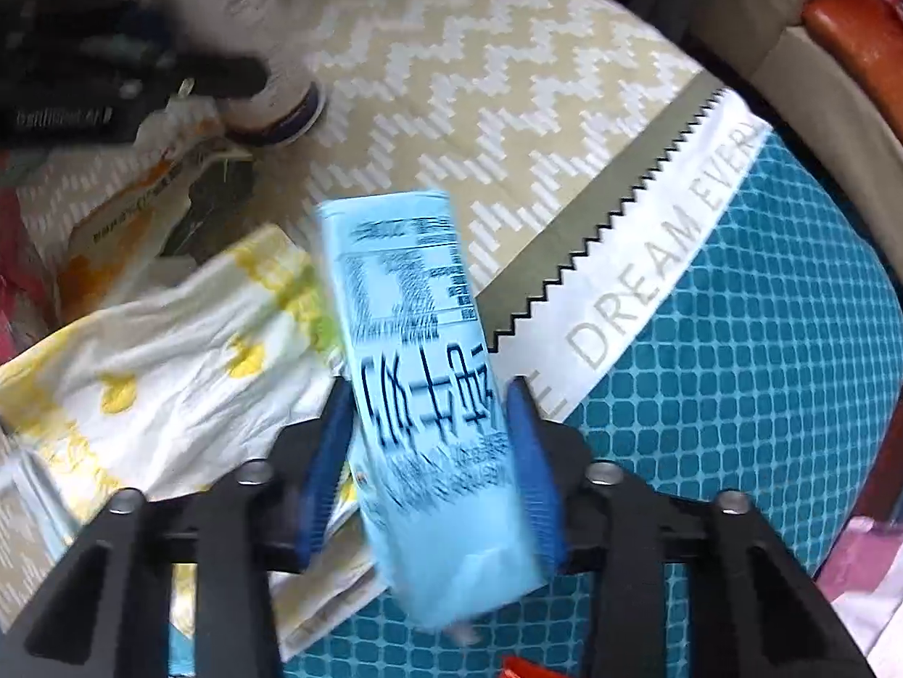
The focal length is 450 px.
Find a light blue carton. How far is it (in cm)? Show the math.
Position in the image: (424, 363)
Endpoints: (359, 421), (496, 386)
Size in the image = sqrt((496 - 359)**2 + (421 - 386)**2) = 141 px
Actual size ~ 3.6 cm
Depth = focal length * actual size / size in the image = 450 * 3.6 / 141 = 11.5 cm
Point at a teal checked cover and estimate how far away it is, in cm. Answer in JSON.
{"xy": [729, 414], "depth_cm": 16.3}
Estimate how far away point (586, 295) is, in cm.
18.3
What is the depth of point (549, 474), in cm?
8.1
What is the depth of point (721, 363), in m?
0.171
